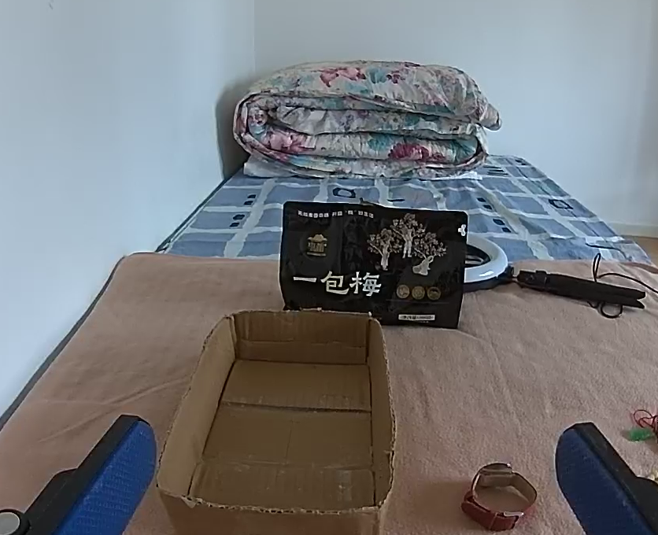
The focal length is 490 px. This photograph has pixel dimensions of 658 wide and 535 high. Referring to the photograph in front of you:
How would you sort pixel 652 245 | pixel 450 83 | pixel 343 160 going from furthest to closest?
1. pixel 652 245
2. pixel 343 160
3. pixel 450 83

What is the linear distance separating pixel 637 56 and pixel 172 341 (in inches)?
79.07

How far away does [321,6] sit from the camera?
160.4cm

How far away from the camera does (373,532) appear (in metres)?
0.308

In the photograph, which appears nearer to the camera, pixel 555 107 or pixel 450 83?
pixel 450 83

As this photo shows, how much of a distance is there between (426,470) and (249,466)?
0.157 metres

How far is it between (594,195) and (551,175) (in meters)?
0.236

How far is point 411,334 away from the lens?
1.984 feet

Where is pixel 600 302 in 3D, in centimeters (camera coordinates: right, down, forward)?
(42.3, 5.2, 67.2)

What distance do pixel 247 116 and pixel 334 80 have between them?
0.839ft

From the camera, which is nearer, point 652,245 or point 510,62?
point 510,62

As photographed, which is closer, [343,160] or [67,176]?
[67,176]

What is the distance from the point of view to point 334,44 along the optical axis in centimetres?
166.4

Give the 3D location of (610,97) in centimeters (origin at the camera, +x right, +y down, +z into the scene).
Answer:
(113.9, -71.0, 165.7)

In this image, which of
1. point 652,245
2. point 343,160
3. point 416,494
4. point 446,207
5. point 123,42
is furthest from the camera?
point 652,245

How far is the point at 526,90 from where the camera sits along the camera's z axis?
1.686m

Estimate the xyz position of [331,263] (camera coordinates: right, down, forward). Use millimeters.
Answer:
(3, -5, 620)

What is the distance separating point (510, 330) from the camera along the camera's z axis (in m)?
0.613

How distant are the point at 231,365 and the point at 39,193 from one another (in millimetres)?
326

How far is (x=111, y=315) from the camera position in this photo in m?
0.634

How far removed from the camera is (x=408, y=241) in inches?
23.82

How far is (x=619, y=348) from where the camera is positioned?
21.93 inches

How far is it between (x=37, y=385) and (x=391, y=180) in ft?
3.554
